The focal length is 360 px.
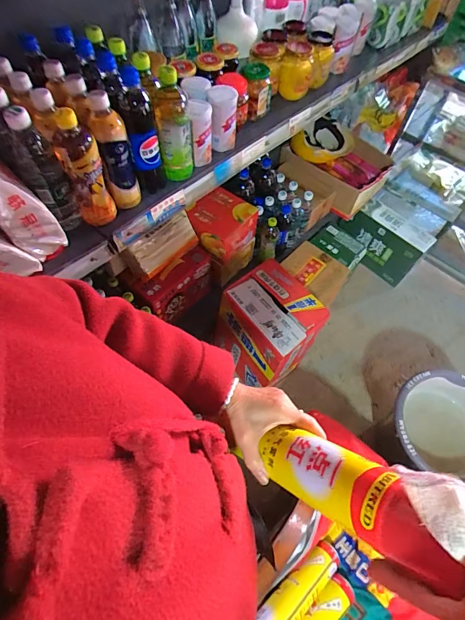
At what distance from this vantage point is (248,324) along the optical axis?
110.7 centimetres

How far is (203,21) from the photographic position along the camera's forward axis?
0.849m

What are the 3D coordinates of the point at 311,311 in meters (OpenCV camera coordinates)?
(0.242, 0.005, 1.091)

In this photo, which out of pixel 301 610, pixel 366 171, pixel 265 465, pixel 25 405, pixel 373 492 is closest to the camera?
pixel 25 405

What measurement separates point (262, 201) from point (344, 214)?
1.399 feet

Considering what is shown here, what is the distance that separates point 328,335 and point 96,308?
4.326 ft

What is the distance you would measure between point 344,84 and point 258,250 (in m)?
0.575

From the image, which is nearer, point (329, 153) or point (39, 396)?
point (39, 396)

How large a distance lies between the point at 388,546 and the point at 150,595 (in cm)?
19.1

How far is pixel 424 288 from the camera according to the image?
1.740 meters

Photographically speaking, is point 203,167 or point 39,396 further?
point 203,167

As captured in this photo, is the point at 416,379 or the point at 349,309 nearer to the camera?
the point at 416,379

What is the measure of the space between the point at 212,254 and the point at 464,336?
50.57 inches

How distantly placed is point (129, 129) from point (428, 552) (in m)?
0.695

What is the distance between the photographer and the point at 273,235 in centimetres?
127.4

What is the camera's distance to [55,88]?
0.659 metres

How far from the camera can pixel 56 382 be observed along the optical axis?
216 millimetres

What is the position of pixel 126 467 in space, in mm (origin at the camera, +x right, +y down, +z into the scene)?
(-60, 89, 201)

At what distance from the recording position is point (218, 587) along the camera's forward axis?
0.723 feet

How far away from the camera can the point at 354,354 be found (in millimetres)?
1512

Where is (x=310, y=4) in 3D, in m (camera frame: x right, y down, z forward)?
(0.235, -0.918, 1.068)

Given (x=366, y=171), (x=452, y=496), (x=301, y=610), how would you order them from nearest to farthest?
1. (x=452, y=496)
2. (x=301, y=610)
3. (x=366, y=171)

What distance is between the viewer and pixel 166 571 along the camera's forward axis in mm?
197
